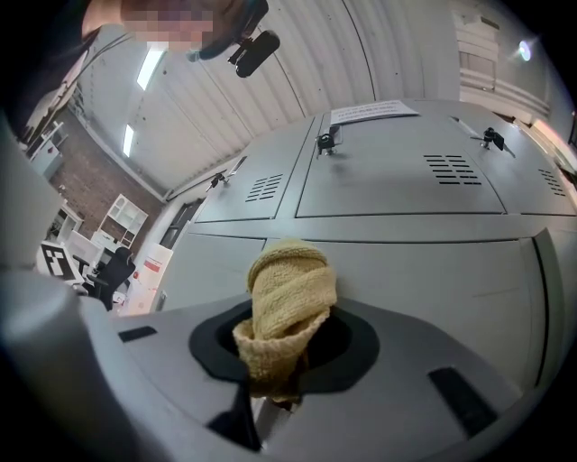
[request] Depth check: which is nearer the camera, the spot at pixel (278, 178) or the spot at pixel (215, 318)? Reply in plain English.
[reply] The spot at pixel (215, 318) sits closer.
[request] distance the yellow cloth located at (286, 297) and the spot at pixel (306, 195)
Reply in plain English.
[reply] It comes to 5.6 inches.
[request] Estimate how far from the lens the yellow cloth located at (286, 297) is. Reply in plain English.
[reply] 2.7 inches or so.
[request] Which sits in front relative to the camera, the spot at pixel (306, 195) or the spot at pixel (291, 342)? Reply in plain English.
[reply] The spot at pixel (291, 342) is closer to the camera.
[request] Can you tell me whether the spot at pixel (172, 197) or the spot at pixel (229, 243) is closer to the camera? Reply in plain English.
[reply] The nearer one is the spot at pixel (229, 243).
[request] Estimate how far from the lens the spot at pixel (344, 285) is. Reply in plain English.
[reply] Its depth is about 4.1 inches.
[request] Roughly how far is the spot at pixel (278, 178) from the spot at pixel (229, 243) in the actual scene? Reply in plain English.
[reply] roughly 5.6 inches
